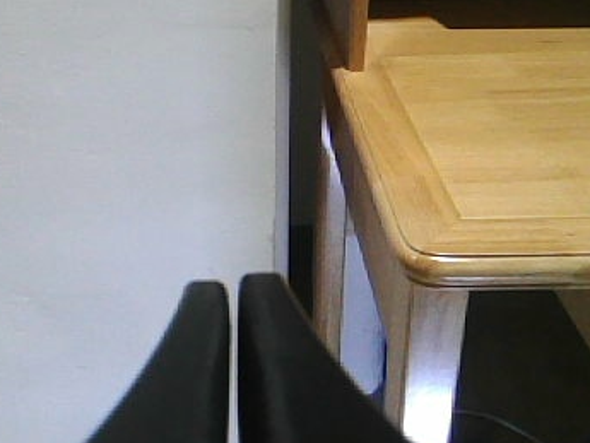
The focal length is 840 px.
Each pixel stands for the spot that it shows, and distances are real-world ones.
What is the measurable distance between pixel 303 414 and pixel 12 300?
2.751ft

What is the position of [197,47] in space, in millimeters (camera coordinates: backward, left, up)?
(-741, 86, 155)

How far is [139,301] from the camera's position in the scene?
2.899 feet

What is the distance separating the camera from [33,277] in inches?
33.74

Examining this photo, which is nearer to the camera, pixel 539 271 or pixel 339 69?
pixel 539 271

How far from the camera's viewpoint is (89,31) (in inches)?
28.54

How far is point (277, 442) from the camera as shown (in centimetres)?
8.3

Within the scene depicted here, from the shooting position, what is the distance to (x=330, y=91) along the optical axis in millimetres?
788

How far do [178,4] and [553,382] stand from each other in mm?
1039

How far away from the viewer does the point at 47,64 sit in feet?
2.419

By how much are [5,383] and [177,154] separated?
33.6cm

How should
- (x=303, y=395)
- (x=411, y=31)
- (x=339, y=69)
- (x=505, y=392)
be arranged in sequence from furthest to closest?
1. (x=505, y=392)
2. (x=411, y=31)
3. (x=339, y=69)
4. (x=303, y=395)

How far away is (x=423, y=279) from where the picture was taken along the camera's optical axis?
0.527 m

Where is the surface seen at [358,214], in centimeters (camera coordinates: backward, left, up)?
(-67.4, -5.0, 0.6)

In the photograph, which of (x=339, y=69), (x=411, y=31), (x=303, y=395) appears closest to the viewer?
(x=303, y=395)

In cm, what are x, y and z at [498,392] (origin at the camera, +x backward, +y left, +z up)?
(-146.9, -33.1, -27.6)

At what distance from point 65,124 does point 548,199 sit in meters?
0.431

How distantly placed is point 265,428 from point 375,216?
50.5cm

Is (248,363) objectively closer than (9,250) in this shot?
Yes

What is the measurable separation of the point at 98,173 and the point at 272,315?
72.1cm

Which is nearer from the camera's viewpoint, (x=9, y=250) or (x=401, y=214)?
(x=401, y=214)

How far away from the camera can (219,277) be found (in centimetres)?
87.6

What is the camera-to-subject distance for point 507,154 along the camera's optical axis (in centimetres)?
63.2
